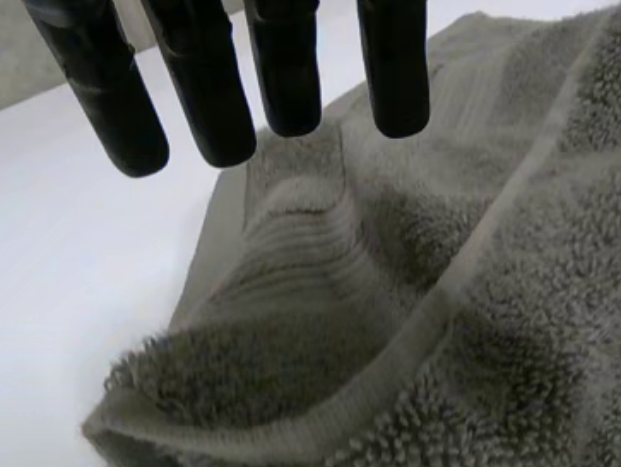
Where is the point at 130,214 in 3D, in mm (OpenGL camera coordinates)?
(-89, 9, -357)

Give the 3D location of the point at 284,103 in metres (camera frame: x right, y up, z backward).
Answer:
(-0.006, 0.031, -0.166)

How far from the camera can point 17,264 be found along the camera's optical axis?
0.345 meters

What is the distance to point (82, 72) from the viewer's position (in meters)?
0.141

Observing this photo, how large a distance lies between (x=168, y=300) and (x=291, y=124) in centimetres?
13.2

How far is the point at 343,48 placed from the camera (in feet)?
1.666

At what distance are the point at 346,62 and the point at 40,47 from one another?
29.2cm

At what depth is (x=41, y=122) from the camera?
0.552m

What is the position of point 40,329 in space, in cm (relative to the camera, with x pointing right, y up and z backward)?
(-10.8, -4.0, -28.6)

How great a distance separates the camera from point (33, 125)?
1.800 feet

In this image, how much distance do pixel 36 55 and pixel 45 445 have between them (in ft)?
1.564

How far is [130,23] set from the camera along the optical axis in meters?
0.650

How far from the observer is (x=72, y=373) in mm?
252

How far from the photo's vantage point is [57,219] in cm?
38.0

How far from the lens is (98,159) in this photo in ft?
1.449
